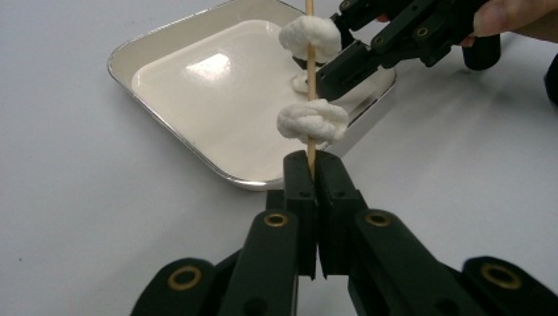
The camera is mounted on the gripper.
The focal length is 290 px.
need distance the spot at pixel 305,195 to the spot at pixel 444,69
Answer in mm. 219
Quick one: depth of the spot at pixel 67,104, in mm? 178
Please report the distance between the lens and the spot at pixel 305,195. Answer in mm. 77
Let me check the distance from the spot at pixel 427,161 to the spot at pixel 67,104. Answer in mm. 226
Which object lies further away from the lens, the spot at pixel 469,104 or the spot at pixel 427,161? spot at pixel 469,104
